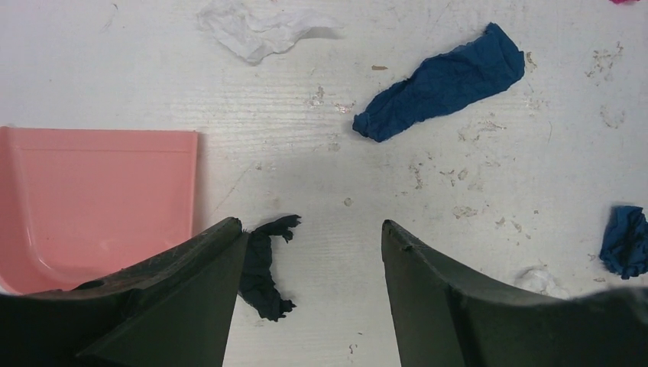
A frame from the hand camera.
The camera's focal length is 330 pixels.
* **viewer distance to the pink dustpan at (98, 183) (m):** 0.256
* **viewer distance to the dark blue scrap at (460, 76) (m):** 0.257
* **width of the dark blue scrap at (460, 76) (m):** 0.046
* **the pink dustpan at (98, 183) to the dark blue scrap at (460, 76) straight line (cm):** 29.5
